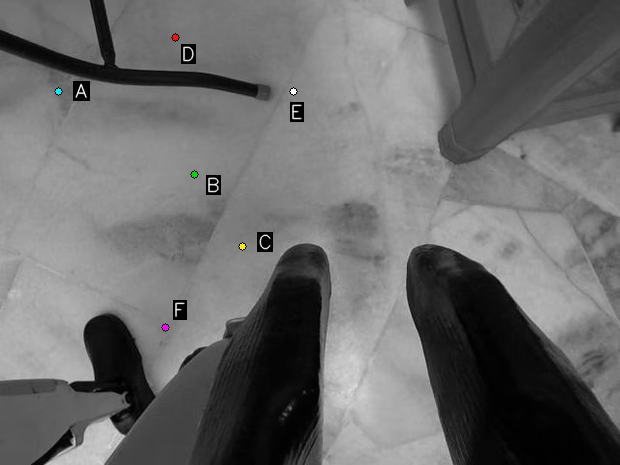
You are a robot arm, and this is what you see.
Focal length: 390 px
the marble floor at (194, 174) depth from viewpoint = 67.3 cm.
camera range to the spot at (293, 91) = 68.6 cm.
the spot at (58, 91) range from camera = 69.0 cm.
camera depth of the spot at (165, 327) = 65.0 cm.
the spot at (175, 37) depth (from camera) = 69.7 cm.
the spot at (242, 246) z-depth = 66.2 cm.
